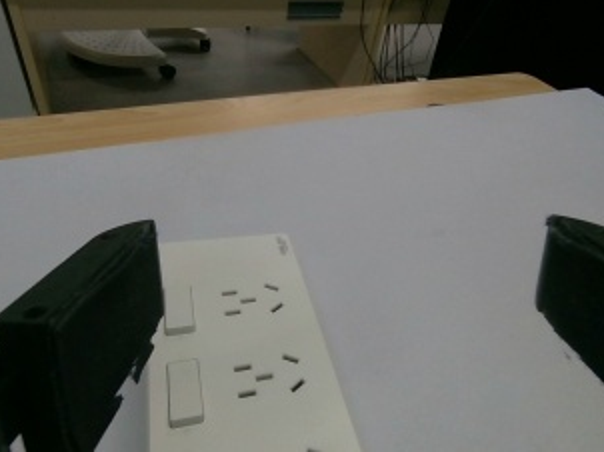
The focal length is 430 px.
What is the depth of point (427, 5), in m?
1.672
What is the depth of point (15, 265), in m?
0.253
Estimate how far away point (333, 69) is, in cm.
187.5
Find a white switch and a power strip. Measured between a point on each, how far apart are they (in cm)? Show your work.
White switch: at (185, 375), depth ≈ 19.3 cm
Power strip: at (247, 395), depth ≈ 19.2 cm
Difference across the image ≈ 2.9 cm
Depth difference = 19.3 - 19.2 = 0.1 cm
Total distance = sqrt(difference across the image^2 + depth difference^2) = sqrt(2.9^2 + 0.1^2) = 2.9 cm
